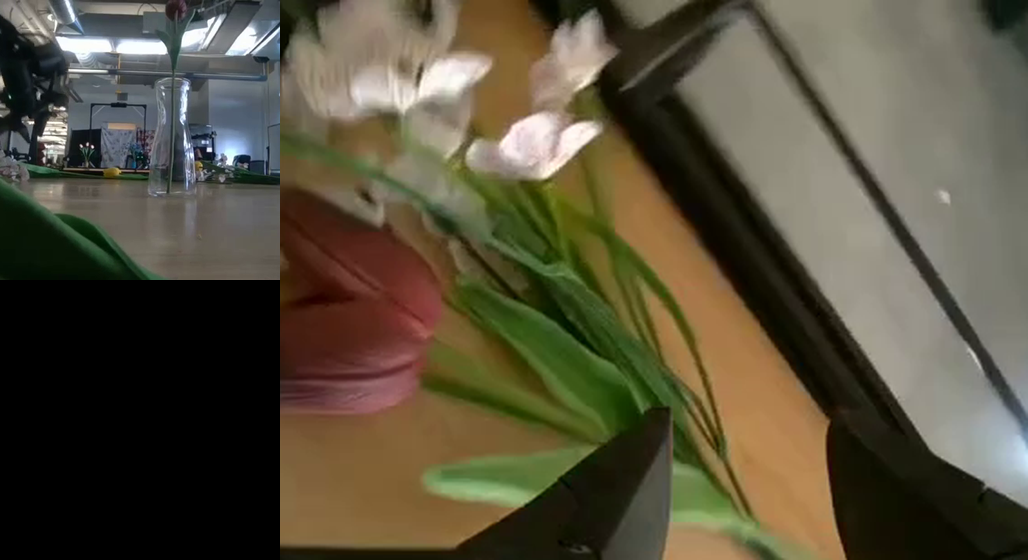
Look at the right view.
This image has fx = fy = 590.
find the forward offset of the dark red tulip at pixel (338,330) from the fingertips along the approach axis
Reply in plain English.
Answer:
The dark red tulip at pixel (338,330) lies ahead of the gripper tips, along the gripper axis, by 37 mm.
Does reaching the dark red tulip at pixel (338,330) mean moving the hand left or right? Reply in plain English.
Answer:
Measured against the claw, the dark red tulip at pixel (338,330) lies left.
